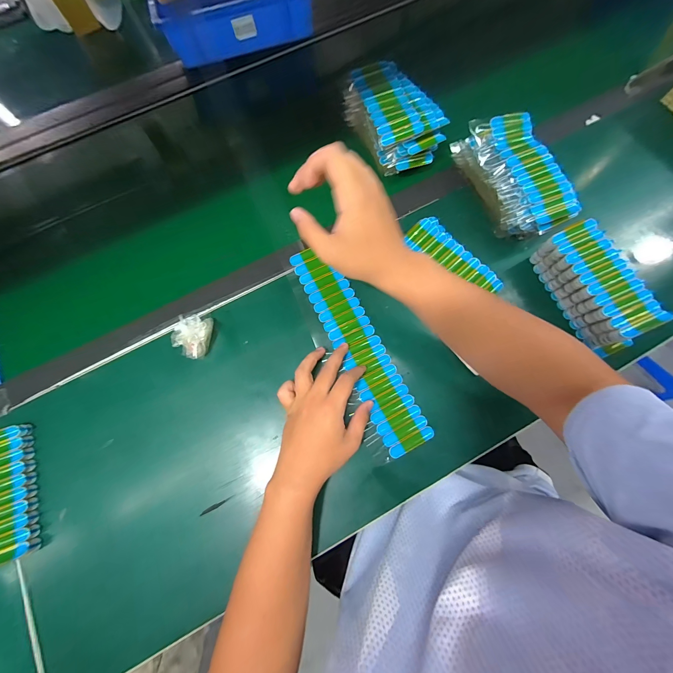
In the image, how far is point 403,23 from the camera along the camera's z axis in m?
1.150

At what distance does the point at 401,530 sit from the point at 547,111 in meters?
1.433

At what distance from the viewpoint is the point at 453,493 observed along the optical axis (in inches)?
15.52

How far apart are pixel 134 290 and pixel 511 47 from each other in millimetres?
1467

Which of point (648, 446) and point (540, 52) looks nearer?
point (648, 446)

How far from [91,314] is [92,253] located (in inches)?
4.55

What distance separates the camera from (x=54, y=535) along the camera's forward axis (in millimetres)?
356

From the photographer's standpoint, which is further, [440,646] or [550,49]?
[550,49]

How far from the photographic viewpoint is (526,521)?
0.888ft

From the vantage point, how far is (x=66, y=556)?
0.353 meters

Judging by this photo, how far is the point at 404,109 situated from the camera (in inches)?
16.68

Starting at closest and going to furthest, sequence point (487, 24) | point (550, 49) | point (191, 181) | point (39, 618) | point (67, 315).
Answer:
point (39, 618) → point (67, 315) → point (191, 181) → point (550, 49) → point (487, 24)

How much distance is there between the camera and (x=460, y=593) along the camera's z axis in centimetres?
25.7

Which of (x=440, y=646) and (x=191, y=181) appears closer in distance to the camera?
(x=440, y=646)

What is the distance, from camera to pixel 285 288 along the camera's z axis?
0.421 m

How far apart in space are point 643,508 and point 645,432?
0.053 m

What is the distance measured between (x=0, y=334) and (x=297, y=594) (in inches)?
21.02

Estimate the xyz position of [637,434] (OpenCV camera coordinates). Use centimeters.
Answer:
(22.5, 7.3, 21.6)

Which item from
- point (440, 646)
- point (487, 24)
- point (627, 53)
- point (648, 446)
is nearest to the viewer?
point (648, 446)

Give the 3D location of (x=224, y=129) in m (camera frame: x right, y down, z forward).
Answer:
(-0.267, -0.492, 0.686)

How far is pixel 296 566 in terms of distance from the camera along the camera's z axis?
30.3 centimetres

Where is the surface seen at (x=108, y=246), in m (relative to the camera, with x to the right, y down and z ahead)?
(-0.439, -0.173, 0.555)

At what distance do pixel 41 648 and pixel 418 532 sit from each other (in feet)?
1.460
